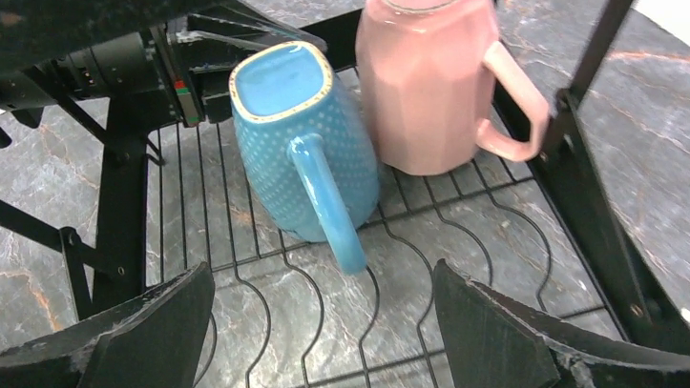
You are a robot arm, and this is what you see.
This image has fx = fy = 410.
Q1. Nudge the light blue floral mug at [303, 140] a little rightward in the picture: are the pink mug at [433, 56] and the light blue floral mug at [303, 140] then further apart or closer together?
A1. Closer together.

Q2. If the image gets a direction arrow showing which way the pink mug at [433, 56] must move to reach the gripper, does it point left or right?
A2. Left.

Q3. If a horizontal line sweeps up the photo from its bottom edge, which would it touch first, the light blue floral mug at [303, 140] or the pink mug at [433, 56]?
A3. The light blue floral mug.

